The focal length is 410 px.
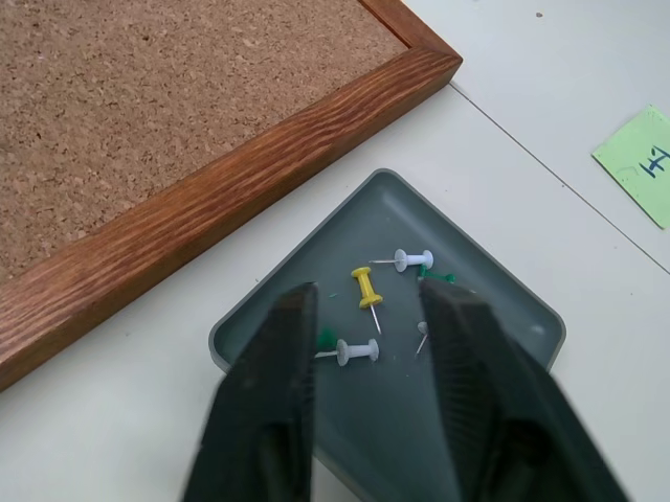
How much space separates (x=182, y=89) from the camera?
14.5 centimetres

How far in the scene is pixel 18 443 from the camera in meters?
0.105

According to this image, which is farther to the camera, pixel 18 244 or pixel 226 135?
pixel 226 135

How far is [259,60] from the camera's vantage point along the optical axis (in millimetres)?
161

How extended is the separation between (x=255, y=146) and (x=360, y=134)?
0.149ft

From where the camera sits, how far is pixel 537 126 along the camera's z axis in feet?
0.718

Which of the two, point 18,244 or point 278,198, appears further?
point 278,198

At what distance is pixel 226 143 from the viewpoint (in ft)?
0.466

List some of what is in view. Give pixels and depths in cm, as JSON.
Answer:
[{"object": "tray", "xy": [501, 303], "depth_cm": 16.4}]

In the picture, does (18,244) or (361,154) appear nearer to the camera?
(18,244)

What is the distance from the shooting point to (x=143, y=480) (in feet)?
0.357

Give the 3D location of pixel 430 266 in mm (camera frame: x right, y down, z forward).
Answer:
(39, 6, 160)

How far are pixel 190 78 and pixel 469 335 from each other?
0.132 meters

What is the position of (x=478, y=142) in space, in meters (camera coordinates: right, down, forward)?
(0.072, -0.053, 0.201)

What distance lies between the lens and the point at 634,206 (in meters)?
0.218

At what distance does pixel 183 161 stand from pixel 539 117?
0.188 metres

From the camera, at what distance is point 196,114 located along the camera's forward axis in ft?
0.468

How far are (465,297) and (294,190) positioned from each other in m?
0.092
